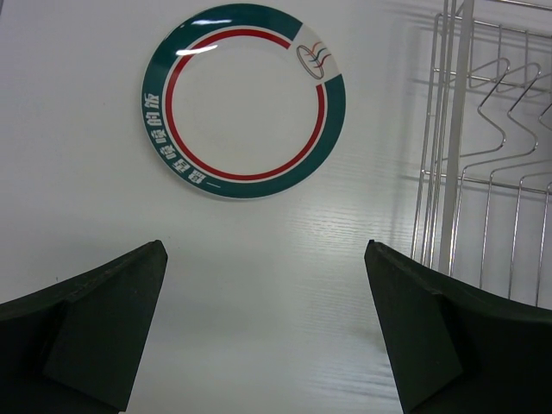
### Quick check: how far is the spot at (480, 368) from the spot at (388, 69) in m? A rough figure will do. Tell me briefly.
The distance separating the spot at (480, 368) and the spot at (388, 69) is roughly 0.35 metres.

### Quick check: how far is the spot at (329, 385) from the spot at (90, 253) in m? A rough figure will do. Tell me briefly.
The distance separating the spot at (329, 385) and the spot at (90, 253) is roughly 0.26 metres.

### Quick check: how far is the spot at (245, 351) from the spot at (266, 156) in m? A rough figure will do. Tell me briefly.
The distance separating the spot at (245, 351) and the spot at (266, 156) is roughly 0.19 metres.

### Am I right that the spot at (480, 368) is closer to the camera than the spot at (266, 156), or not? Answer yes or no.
Yes.

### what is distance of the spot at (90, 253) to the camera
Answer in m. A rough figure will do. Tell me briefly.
In camera coordinates, the spot at (90, 253) has a depth of 0.32 metres.

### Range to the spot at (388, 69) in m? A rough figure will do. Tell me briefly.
Seen from the camera, the spot at (388, 69) lies at a depth of 0.36 metres.

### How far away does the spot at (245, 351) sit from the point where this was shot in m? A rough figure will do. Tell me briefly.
The z-distance from the camera to the spot at (245, 351) is 0.32 metres.

